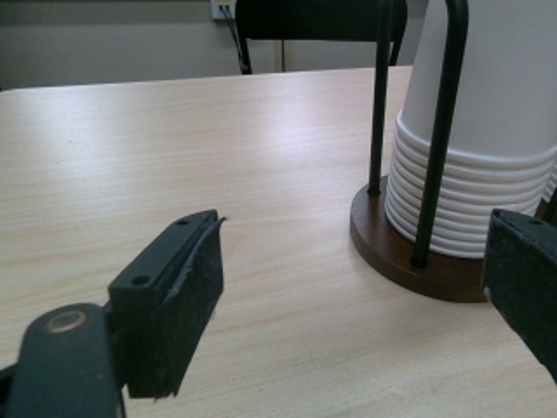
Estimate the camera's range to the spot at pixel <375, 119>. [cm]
The depth of the spot at pixel <375, 119> is 19.9cm.

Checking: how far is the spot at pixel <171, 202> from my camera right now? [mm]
The depth of the spot at pixel <171, 202> is 246mm.

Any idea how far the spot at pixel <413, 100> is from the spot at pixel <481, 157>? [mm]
Going straight from the spot at pixel <413, 100> to the spot at pixel <481, 157> covers 39mm.

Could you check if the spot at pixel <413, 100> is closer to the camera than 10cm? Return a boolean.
False

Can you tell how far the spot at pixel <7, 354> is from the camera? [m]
From where the picture was taken, the spot at pixel <7, 354> is about 0.158m away.

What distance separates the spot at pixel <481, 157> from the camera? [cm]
The distance from the camera to the spot at pixel <481, 157> is 14.6cm.

